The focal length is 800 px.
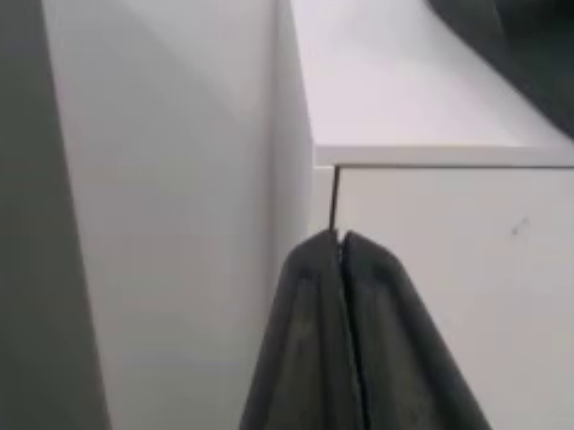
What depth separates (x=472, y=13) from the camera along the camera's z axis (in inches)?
17.52

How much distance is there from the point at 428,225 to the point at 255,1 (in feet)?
0.993

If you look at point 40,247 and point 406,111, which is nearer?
point 406,111

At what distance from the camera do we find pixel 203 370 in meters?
0.879

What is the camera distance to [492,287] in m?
0.434

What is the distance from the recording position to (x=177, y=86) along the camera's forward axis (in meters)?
0.679

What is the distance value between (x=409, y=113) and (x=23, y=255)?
0.303 meters

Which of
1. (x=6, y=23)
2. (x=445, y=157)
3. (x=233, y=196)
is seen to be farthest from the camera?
(x=233, y=196)

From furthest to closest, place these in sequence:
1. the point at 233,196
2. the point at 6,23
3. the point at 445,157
1. the point at 233,196
2. the point at 6,23
3. the point at 445,157

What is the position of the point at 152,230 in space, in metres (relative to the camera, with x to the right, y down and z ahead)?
(-0.129, 0.016, 0.765)

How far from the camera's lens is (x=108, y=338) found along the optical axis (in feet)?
2.783

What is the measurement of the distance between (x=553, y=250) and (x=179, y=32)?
0.361 meters

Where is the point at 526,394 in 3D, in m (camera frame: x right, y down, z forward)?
(0.148, 0.112, 0.490)

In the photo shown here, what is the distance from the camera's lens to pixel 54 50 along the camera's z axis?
65.6 centimetres

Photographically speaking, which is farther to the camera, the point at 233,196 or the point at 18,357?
the point at 233,196

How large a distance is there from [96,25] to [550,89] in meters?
0.386

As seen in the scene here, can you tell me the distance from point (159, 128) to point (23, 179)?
163mm

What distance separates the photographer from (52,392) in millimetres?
641

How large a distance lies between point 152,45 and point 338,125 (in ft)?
1.017

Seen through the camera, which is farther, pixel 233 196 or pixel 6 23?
pixel 233 196

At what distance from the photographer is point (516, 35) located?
43.0 cm

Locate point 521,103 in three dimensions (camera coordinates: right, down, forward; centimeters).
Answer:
(11.8, -5.5, 41.1)

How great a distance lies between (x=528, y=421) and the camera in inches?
19.89
